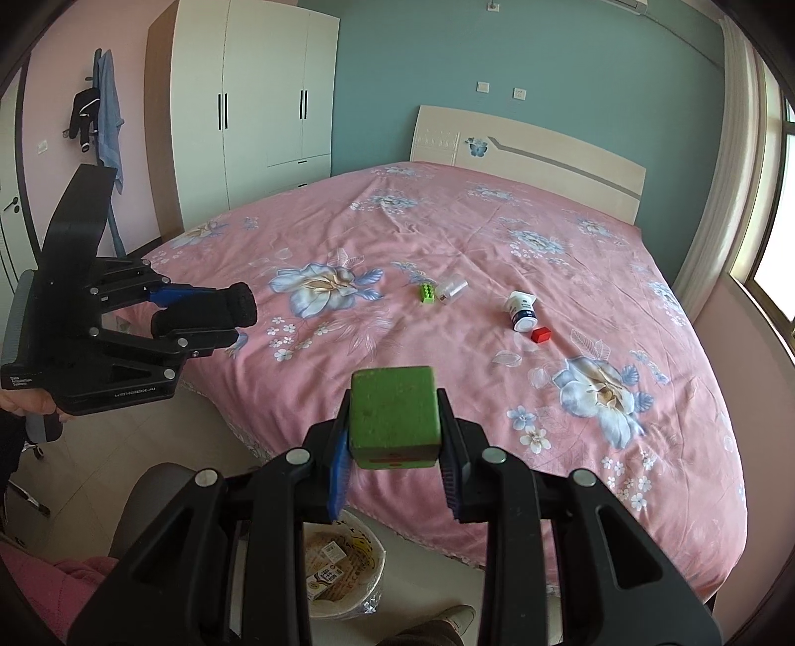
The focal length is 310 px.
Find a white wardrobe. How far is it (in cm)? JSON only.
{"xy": [233, 160], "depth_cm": 171.4}
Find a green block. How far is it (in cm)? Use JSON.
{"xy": [396, 431], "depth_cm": 9.3}
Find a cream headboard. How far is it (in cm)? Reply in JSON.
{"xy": [517, 151], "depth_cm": 179.2}
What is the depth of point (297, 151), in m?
2.212
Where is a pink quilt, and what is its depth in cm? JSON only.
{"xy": [619, 398], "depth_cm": 44.2}
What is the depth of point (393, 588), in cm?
57.5
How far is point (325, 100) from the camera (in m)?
2.155
